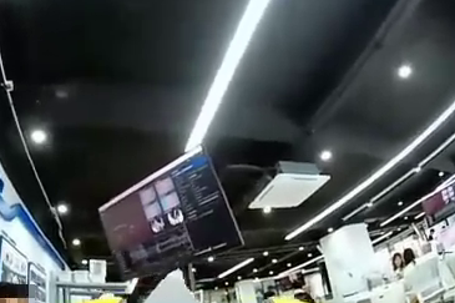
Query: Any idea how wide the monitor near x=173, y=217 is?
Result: Approx. 35.2 centimeters
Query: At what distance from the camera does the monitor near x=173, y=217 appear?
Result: Approx. 92.6 centimeters
